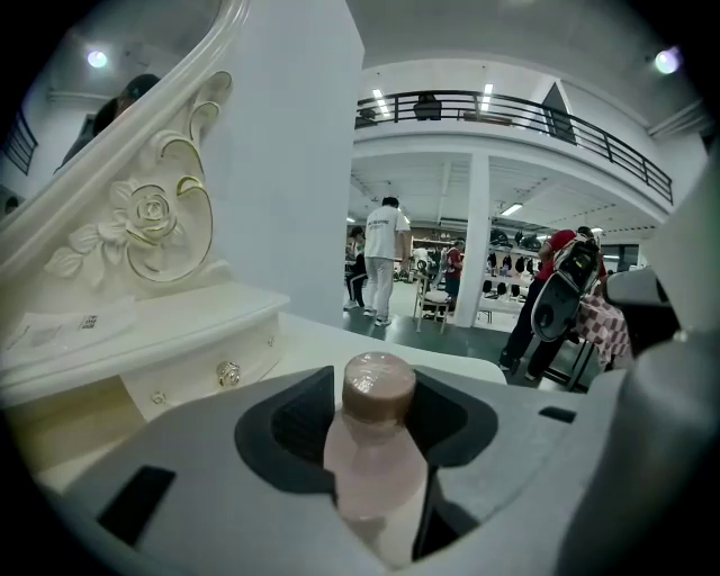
Which one is farther, camera-wise: the point at (486, 297) or the round knob at (228, 374)?
The point at (486, 297)
Is the point at (440, 156) less than 300 cm away from where the picture was taken?
Yes
What's the camera's distance to the point at (383, 168)?
Approx. 259 cm
Between the point at (289, 358) and the point at (304, 338), which is nearer the lens?
The point at (289, 358)
Give me the depth of the point at (468, 325).
Approx. 207 cm
Camera distance of the point at (249, 228)?
Approx. 26 cm
I'm wondering how far the point at (486, 297) is from the round knob at (228, 374).
Approx. 321 cm
